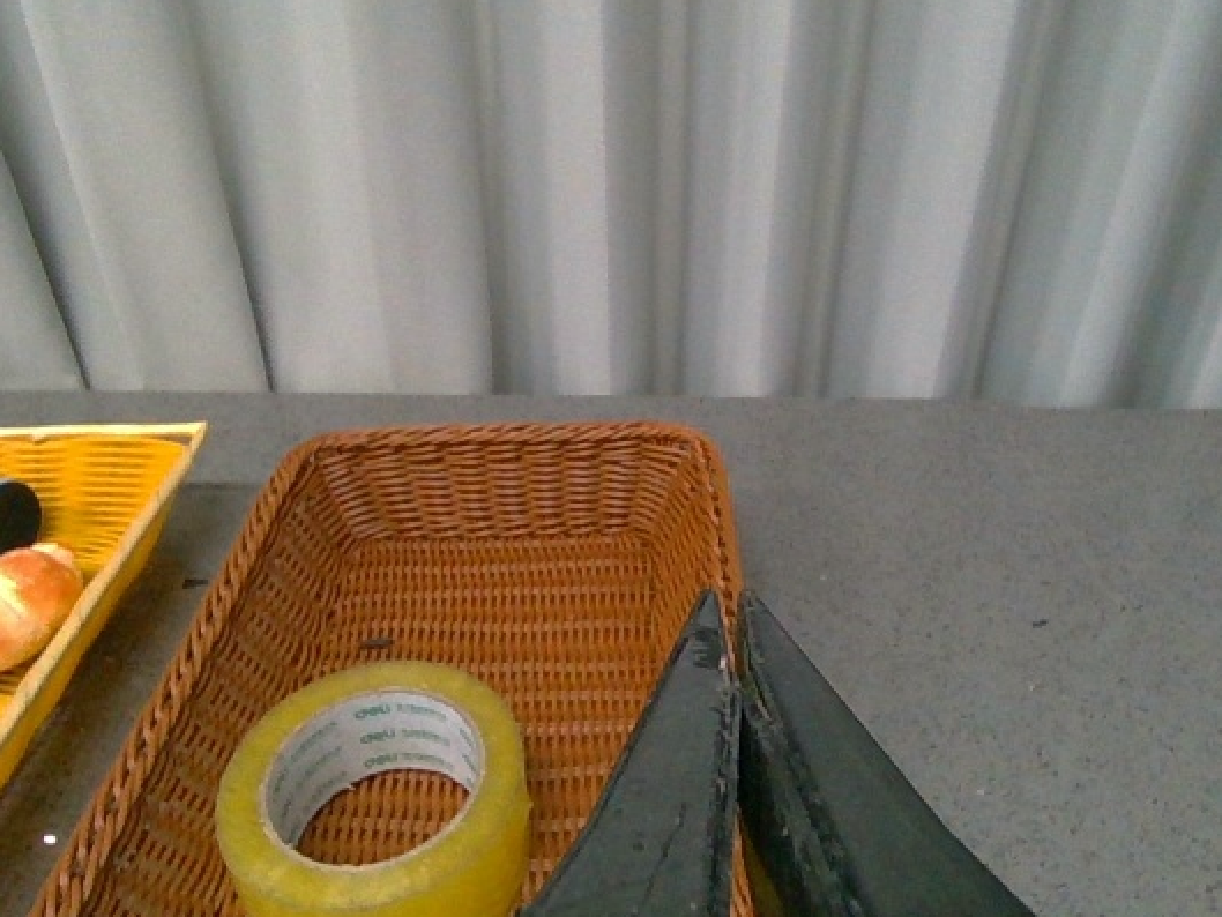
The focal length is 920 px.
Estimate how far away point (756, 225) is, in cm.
65.8
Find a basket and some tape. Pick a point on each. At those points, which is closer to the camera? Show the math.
Basket: pixel (541, 557), depth ~ 52.7 cm
Tape: pixel (373, 719), depth ~ 38.0 cm
Compare the depths: 38.0 < 52.7
Answer: tape
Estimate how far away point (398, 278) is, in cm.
66.1
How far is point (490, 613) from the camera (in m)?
0.49
